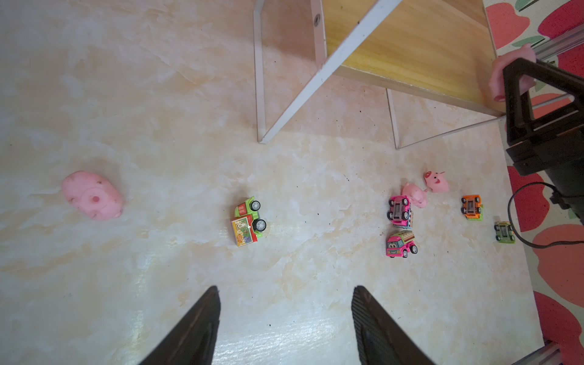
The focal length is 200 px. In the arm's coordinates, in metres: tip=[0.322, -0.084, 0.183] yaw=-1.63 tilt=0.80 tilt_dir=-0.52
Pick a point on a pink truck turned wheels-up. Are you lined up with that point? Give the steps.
Pink truck turned wheels-up: at (399, 207)
Where the gripper would land, going straight down: (230, 254)
Gap right in the picture ≈ 0.280 m
Gap up in the picture ≈ 0.061 m
Picture right, in the arm's axes = (cos(yaw), sin(yaw)) = (cos(-1.63), sin(-1.63)) = (-0.059, -0.998)
Picture up, in the arm's axes = (-sin(yaw), cos(yaw)) = (0.998, -0.059)
Move = gap right × picture right + gap up × picture up = 0.280 × (-0.059, -0.998) + 0.061 × (0.998, -0.059) = (0.044, -0.283) m
Goal = tip + move = (0.322, -0.084) + (0.044, -0.283) = (0.366, -0.367) m
Distance to move = √(0.044² + (-0.283)²) = 0.286 m
Lined up (within 0.02 m)? 0.286 ≥ 0.02, so no
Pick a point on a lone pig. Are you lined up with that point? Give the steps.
Lone pig: at (92, 196)
Where the gripper would land, going straight down: (230, 254)
Gap right in the picture ≈ -0.130 m
Gap up in the picture ≈ 0.055 m
Picture right, in the arm's axes = (cos(yaw), sin(yaw)) = (cos(-1.63), sin(-1.63)) = (-0.059, -0.998)
Picture up, in the arm's axes = (-sin(yaw), cos(yaw)) = (0.998, -0.059)
Move = gap right × picture right + gap up × picture up = -0.130 × (-0.059, -0.998) + 0.055 × (0.998, -0.059) = (0.063, 0.126) m
Goal = tip + move = (0.322, -0.084) + (0.063, 0.126) = (0.385, 0.042) m
Distance to move = √(0.063² + 0.126²) = 0.141 m
Lined up (within 0.02 m)? 0.141 ≥ 0.02, so no
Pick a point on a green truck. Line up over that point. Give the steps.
Green truck: at (249, 220)
Where the gripper would land, going straight down: (230, 254)
Gap right in the picture ≈ 0.016 m
Gap up in the picture ≈ 0.037 m
Picture right, in the arm's axes = (cos(yaw), sin(yaw)) = (cos(-1.63), sin(-1.63)) = (-0.059, -0.998)
Picture up, in the arm's axes = (-sin(yaw), cos(yaw)) = (0.998, -0.059)
Move = gap right × picture right + gap up × picture up = 0.016 × (-0.059, -0.998) + 0.037 × (0.998, -0.059) = (0.036, -0.018) m
Goal = tip + move = (0.322, -0.084) + (0.036, -0.018) = (0.358, -0.102) m
Distance to move = √(0.036² + (-0.018)²) = 0.040 m
Lined up before moving (within 0.02 m)? 0.040 ≥ 0.02, so no
